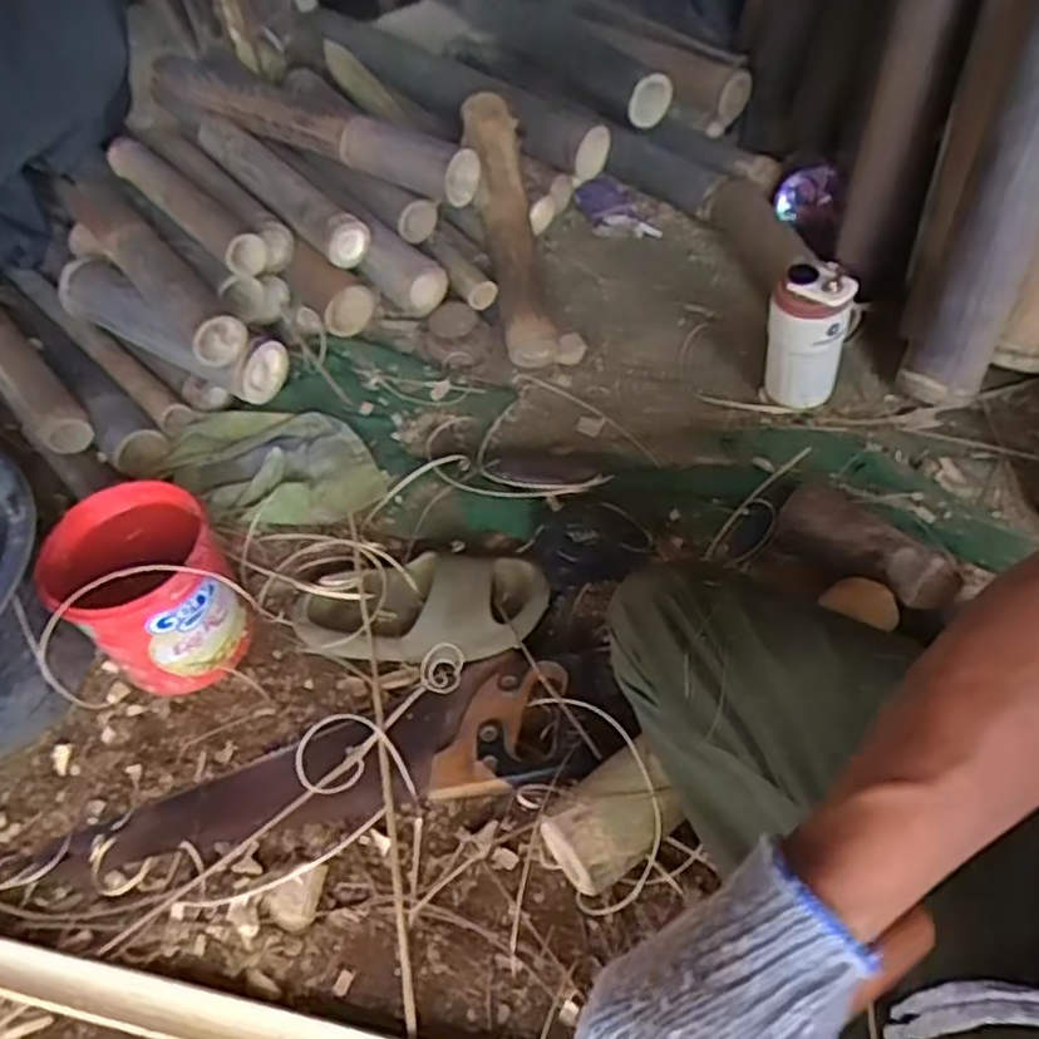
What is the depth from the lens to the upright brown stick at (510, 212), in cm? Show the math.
Opposite edges: (481, 92), (536, 367)
True size across the line of sight ≈ 35.0 cm
Size in pixels = √((536 - 481)² + (367 - 92)²) = 280 px
Focal length ≈ 810 px
Depth = focal length · true size / size in pixels = 810 · 35.0 / 280 = 101.2 cm
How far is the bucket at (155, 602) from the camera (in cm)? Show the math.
Opposite edges: (98, 492), (191, 694)
True size across the line of sight ≈ 20.7 cm
Size in pixels = √((191 - 98)² + (694 - 492)²) = 222 px
Depth = focal length · true size / size in pixels = 810 · 20.7 / 222 = 75.5 cm
